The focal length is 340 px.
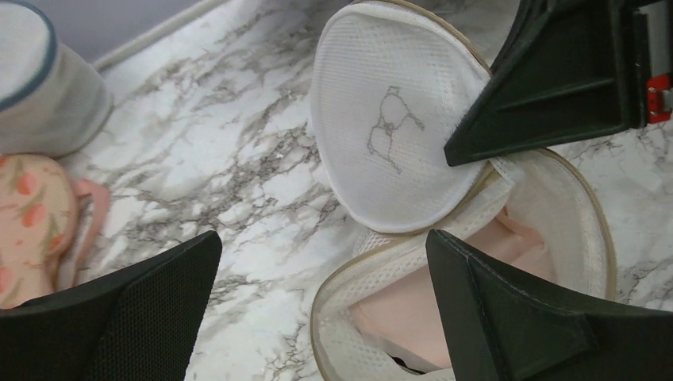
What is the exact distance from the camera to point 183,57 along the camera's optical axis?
1.652 ft

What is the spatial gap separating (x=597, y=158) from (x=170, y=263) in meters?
0.401

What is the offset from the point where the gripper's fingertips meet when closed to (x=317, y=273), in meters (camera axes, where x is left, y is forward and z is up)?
(0.015, 0.193, -0.060)

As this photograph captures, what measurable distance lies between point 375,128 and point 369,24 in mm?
64

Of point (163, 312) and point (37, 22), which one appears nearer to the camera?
point (163, 312)

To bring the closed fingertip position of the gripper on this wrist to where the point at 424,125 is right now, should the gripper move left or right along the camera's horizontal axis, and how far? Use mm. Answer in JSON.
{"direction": "right", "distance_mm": 58}

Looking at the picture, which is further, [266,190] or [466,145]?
[266,190]

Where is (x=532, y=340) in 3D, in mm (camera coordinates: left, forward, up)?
(-40, 71, -30)

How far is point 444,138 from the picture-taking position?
0.645 feet

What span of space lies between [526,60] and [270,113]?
12.86 inches

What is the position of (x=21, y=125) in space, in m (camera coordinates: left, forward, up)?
(0.357, 0.382, 0.077)

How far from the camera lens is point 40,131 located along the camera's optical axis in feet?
1.311

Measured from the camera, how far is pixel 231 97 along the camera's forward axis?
45.6 centimetres

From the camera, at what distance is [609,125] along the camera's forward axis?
0.157 metres

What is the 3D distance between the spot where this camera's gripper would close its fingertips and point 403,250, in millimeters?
95

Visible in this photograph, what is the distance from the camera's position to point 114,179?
0.430 metres

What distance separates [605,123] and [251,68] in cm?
42.2

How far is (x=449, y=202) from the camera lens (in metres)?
0.206

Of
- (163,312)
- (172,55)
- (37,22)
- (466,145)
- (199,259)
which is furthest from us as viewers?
(172,55)

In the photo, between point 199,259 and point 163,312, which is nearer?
point 163,312

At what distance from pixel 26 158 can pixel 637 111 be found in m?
0.576

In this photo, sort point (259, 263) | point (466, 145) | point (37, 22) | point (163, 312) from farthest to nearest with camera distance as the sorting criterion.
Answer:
point (37, 22), point (259, 263), point (466, 145), point (163, 312)

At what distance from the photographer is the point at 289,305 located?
0.333 m

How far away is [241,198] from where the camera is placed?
0.390m

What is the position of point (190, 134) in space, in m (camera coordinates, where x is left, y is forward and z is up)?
(0.191, 0.441, 0.078)

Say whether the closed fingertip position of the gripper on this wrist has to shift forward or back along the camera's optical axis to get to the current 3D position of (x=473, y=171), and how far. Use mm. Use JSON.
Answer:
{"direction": "forward", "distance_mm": 43}

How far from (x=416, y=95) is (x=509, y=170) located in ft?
0.221
